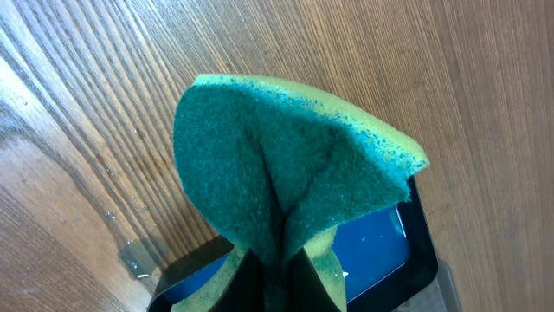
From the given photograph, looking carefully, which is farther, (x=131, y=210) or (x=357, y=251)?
(x=357, y=251)

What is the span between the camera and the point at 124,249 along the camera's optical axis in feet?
0.819

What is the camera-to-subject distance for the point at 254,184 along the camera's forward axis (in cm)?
8.3

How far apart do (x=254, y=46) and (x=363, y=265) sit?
10.69 inches

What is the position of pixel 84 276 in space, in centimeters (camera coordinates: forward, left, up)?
(24.6, 17.1, -10.6)

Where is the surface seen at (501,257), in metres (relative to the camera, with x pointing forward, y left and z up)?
(0.424, -0.342, -0.154)

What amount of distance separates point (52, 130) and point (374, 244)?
0.332 metres

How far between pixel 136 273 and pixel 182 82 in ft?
0.590

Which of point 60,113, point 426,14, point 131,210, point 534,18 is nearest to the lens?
point 60,113

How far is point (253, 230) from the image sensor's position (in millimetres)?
83

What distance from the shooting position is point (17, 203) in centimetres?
21.6

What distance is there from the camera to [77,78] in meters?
0.205

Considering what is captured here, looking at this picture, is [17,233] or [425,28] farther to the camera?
[425,28]

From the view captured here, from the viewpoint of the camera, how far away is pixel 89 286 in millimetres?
250

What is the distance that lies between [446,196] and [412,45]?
19.3 centimetres

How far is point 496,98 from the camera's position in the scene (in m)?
0.332

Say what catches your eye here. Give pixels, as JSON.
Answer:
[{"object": "folded green sponge", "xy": [286, 165]}]

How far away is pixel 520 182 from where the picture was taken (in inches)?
15.28
